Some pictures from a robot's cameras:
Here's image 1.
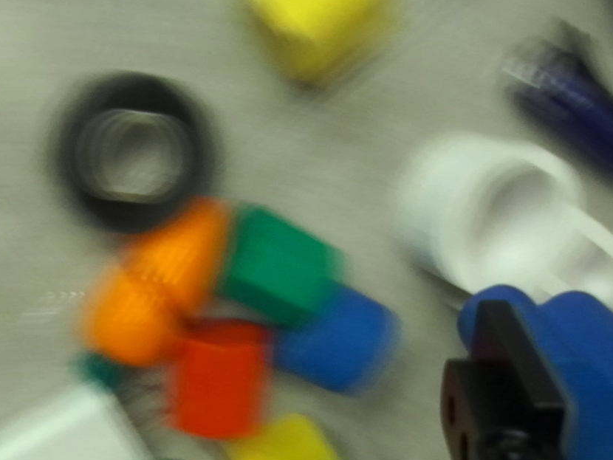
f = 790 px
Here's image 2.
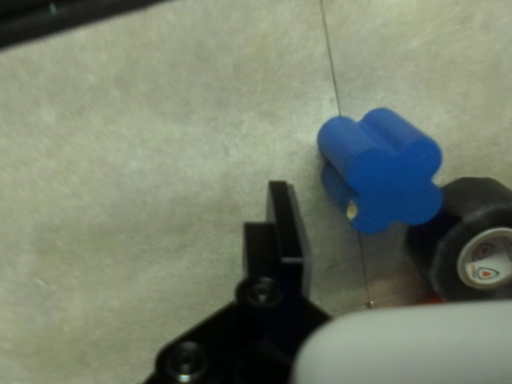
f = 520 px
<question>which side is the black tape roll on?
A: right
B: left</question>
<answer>A</answer>
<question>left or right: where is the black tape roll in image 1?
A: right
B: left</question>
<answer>B</answer>
